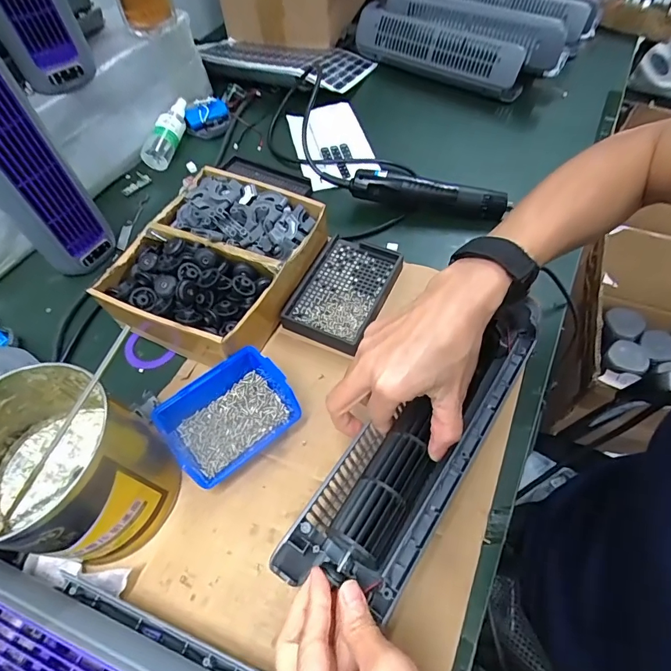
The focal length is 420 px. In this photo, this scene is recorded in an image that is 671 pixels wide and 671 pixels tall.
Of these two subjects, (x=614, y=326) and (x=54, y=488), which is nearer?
(x=54, y=488)

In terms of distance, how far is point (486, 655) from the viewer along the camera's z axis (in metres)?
0.359

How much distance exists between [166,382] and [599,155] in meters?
0.445

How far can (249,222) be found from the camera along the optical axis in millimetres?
459

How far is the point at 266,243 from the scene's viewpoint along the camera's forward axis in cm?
44.3

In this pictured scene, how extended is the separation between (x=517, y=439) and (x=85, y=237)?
528 mm

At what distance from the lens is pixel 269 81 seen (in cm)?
72.7

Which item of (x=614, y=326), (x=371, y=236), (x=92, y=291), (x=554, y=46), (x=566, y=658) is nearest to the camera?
(x=566, y=658)

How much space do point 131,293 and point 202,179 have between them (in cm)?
18.2

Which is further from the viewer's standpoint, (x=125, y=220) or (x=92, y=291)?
(x=125, y=220)

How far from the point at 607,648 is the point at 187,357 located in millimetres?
443

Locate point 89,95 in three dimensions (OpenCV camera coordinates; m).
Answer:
(-0.320, -0.313, 0.549)

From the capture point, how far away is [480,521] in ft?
1.159

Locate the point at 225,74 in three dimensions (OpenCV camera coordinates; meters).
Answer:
(-0.191, -0.454, 0.733)

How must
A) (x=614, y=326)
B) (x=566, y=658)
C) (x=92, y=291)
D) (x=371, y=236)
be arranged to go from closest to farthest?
(x=566, y=658) → (x=92, y=291) → (x=371, y=236) → (x=614, y=326)

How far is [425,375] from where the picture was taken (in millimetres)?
286

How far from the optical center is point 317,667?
0.237m

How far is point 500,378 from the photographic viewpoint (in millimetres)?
366

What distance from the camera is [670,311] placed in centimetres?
91.1

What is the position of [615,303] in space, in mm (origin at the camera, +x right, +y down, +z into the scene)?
(637, -73, 961)

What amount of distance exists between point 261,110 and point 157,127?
0.208m

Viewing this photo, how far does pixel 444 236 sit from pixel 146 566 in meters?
0.480
